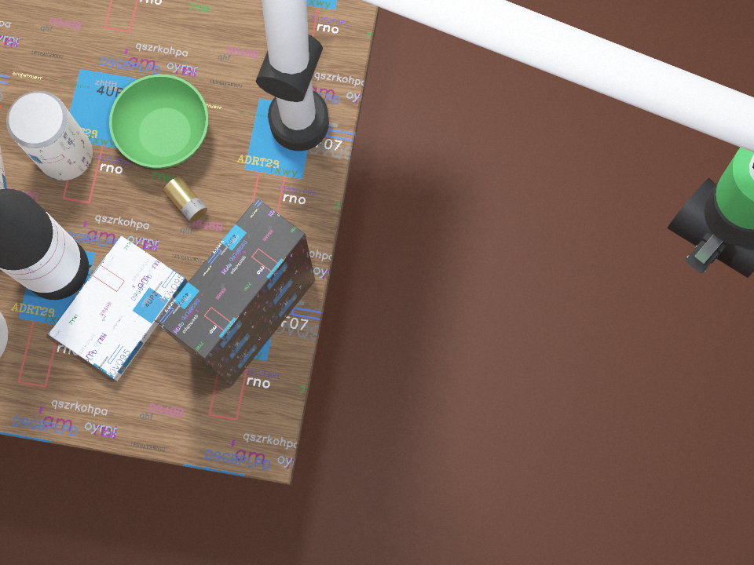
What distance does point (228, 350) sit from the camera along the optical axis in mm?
1116

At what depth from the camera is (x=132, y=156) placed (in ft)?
4.218

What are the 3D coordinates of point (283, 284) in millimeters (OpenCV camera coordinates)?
(-97, 2, 1142)

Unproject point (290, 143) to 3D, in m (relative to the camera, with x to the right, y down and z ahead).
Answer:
(-0.100, -0.163, 1.290)

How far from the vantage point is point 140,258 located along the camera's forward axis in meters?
1.265

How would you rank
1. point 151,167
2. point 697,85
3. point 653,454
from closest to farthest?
point 697,85, point 151,167, point 653,454

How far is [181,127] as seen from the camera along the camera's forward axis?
1319 mm

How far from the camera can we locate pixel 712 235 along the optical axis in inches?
44.43

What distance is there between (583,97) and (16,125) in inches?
46.38

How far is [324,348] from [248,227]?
2.937 ft

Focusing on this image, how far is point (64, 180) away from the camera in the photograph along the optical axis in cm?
130.2

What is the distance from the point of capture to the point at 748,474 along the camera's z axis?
1915 mm

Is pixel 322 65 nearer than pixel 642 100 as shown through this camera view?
No

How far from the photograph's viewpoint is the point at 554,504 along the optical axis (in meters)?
1.901

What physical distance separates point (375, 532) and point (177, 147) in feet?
2.806

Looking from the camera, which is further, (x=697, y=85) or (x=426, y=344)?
(x=426, y=344)

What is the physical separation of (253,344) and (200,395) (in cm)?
9.8
